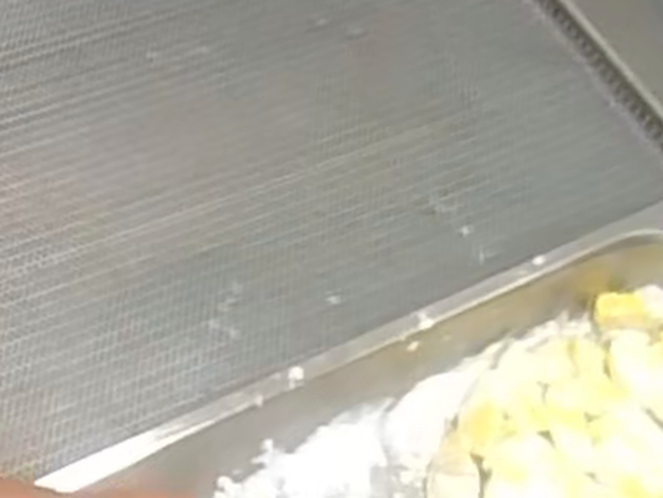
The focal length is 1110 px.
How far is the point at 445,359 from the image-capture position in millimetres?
682

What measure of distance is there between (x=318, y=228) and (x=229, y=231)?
0.06 m

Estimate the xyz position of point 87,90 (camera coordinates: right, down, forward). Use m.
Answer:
(-0.173, -0.112, 0.768)

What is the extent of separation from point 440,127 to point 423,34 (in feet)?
0.29

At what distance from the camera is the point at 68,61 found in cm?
77.6

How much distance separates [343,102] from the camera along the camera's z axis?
0.80 metres

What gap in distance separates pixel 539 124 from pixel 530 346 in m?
0.17

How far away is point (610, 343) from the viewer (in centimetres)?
72.5

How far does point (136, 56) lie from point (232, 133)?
92 mm

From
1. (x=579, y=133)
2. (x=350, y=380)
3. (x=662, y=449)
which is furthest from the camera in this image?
(x=579, y=133)

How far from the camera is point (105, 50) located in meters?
0.79

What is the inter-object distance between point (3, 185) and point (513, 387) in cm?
35.1

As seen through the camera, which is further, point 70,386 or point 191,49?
point 191,49

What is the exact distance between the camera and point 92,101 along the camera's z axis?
0.77m

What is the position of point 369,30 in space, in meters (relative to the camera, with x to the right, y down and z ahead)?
(0.028, -0.165, 0.834)

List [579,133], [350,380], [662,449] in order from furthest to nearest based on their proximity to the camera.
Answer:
[579,133] > [662,449] > [350,380]

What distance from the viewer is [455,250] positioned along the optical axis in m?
0.73

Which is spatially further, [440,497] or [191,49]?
[191,49]

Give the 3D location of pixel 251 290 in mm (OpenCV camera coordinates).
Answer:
(-51, 26, 705)

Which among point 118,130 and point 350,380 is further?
point 118,130

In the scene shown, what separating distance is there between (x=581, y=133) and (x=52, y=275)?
1.222 feet

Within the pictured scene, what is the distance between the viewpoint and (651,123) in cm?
79.3

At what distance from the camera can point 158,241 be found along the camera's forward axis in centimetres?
72.2
